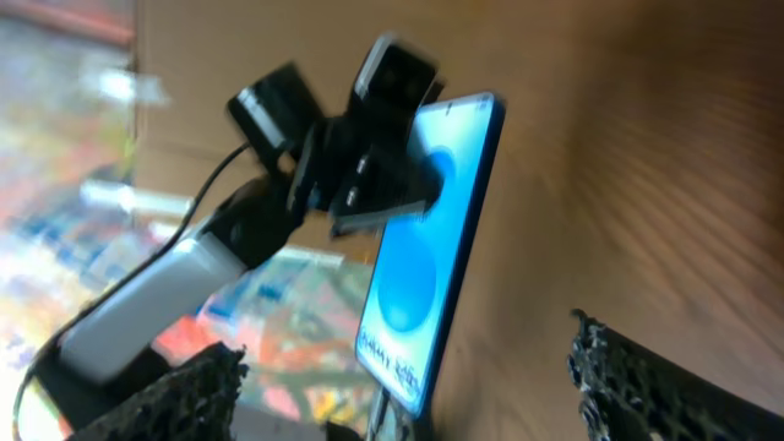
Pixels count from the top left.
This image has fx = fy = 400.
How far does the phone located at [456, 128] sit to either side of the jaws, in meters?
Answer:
Should be 0.034 meters right.
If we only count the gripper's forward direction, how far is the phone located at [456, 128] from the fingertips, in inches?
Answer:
Close to 5.1 inches.
